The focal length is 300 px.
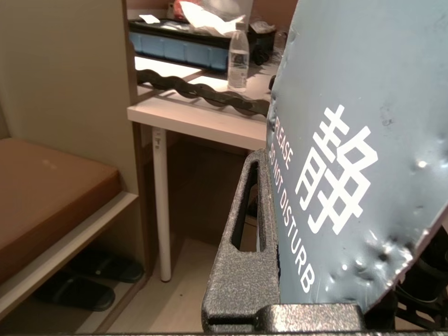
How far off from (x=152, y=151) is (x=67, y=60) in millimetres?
335

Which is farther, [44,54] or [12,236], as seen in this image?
[44,54]

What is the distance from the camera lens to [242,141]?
74.5 centimetres

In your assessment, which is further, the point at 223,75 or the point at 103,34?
the point at 223,75

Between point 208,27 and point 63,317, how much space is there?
105.4 cm

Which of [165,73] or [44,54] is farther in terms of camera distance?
[165,73]

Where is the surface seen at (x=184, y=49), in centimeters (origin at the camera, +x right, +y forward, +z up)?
(-14.6, 115.5, 44.2)

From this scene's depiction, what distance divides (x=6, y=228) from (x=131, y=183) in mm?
345

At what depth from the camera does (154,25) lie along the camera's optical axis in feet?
3.966

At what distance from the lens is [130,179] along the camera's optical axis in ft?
3.163

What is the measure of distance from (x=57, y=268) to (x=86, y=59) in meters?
0.522

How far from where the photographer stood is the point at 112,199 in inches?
37.39

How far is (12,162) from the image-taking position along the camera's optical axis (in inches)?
36.08

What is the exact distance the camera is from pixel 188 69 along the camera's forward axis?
44.64 inches

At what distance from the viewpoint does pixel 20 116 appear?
3.307 feet

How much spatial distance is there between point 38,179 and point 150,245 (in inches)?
18.40

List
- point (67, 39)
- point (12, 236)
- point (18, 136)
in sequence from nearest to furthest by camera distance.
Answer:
1. point (12, 236)
2. point (67, 39)
3. point (18, 136)

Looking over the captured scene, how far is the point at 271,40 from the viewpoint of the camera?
143.2 centimetres

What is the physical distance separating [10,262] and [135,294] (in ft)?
1.813

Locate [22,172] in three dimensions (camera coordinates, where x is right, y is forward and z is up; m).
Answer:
(-0.554, 0.880, -0.013)

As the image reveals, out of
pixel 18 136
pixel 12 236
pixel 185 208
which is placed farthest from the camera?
pixel 185 208

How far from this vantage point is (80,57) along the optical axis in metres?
0.818

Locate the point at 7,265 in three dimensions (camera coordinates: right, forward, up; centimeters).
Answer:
(-45.0, 66.3, -20.5)
